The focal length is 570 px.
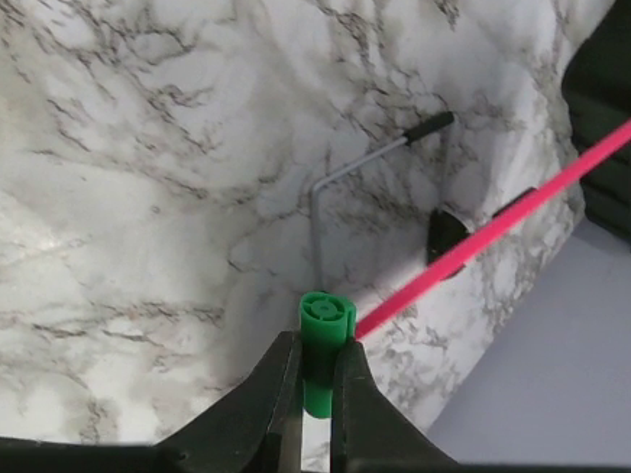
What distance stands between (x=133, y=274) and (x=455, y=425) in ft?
2.254

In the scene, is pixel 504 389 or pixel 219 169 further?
pixel 504 389

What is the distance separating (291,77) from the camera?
1.086ft

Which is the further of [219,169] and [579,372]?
[579,372]

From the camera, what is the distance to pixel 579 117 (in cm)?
61.6

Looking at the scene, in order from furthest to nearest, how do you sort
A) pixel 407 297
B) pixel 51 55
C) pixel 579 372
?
1. pixel 579 372
2. pixel 51 55
3. pixel 407 297

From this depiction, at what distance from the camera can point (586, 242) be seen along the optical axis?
0.884m

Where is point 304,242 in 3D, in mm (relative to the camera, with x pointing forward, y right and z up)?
(411, -8, -5)

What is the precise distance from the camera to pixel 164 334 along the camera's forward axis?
0.356 meters

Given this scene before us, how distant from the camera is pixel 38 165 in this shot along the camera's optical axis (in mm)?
254

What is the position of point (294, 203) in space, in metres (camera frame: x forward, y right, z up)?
(0.384, -0.014, 0.022)

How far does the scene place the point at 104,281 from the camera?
1.005 ft

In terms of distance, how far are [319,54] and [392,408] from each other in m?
0.278

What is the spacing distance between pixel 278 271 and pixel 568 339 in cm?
61.3

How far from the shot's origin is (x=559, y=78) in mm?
577

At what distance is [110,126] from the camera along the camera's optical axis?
0.269m

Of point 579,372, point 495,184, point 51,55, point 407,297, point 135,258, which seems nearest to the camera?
point 407,297

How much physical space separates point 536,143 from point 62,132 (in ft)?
1.658

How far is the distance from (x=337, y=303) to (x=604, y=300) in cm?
83.1

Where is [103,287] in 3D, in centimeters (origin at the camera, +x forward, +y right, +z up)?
(30.7, -11.4, -2.8)

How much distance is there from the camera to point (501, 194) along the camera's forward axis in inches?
24.16

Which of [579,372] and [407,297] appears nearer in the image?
[407,297]

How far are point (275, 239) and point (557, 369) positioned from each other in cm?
62.4
